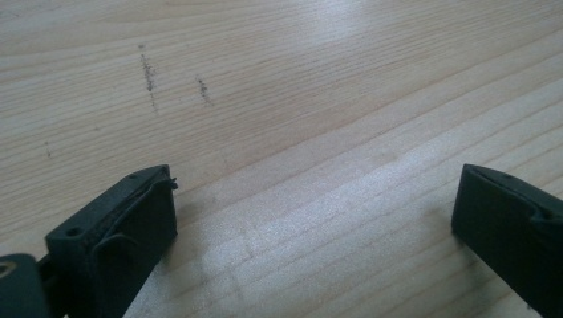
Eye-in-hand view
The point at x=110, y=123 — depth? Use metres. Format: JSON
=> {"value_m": 0.117}
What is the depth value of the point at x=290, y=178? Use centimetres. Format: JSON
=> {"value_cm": 10.6}
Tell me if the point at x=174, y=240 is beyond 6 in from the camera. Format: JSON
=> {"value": false}
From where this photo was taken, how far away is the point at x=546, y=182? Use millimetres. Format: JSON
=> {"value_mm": 105}
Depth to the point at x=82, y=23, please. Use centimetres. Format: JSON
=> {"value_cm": 14.3}
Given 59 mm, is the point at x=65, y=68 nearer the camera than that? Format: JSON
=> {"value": false}
